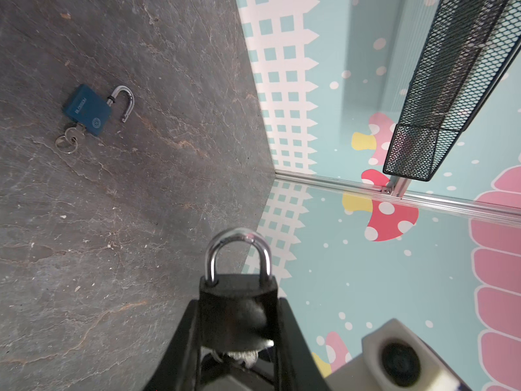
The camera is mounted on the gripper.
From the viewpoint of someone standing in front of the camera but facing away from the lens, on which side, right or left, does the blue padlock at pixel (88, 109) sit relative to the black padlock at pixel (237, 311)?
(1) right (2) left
2
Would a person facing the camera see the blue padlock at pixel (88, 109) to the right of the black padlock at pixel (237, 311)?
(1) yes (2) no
1
